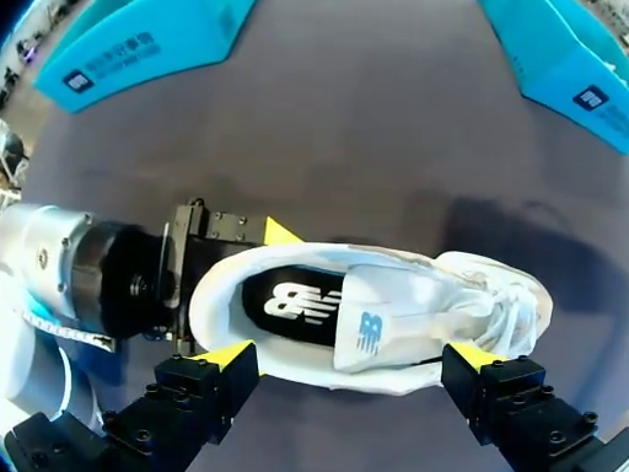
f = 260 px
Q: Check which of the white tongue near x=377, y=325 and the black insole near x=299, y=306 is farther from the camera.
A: The farther one is the black insole.
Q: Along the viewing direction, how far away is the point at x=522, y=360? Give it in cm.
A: Its depth is about 6.2 centimeters.
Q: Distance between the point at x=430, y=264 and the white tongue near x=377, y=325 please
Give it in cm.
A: About 4.4 centimeters.
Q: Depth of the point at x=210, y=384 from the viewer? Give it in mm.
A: The point at x=210, y=384 sits about 70 millimeters away.
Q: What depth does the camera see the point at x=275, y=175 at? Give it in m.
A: Around 0.241 meters.
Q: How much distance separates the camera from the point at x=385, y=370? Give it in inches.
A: 5.2 inches or so.
